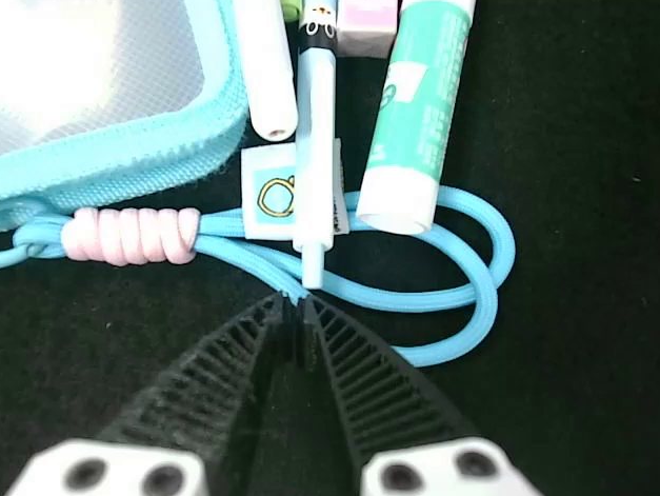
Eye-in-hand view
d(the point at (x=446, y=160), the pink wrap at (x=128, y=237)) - 94 millimetres
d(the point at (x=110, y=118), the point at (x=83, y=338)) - 65 millimetres
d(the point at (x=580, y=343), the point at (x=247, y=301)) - 98 millimetres
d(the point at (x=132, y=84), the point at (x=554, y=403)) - 156 millimetres
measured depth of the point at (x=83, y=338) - 140 millimetres
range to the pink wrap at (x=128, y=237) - 129 millimetres
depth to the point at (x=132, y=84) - 142 millimetres
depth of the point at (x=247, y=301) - 139 millimetres
